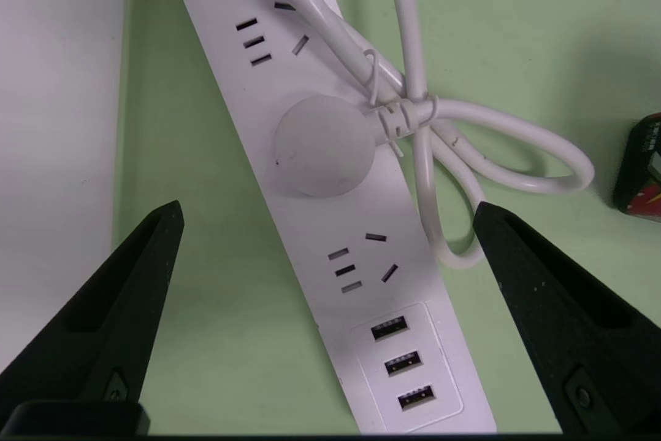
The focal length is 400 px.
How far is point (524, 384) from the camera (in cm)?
17.5
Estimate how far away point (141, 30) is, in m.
0.166
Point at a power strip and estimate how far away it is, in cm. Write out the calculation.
Location: (333, 202)
Endpoints: (281, 239), (548, 130)
Apparent size = sqrt((548 - 281)^2 + (239 - 130)^2) = 288 px
Actual size ≈ 11.0 cm
Depth = focal length * actual size / apparent size = 400 * 11.0 / 288 = 15.3 cm
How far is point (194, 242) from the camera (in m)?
0.172
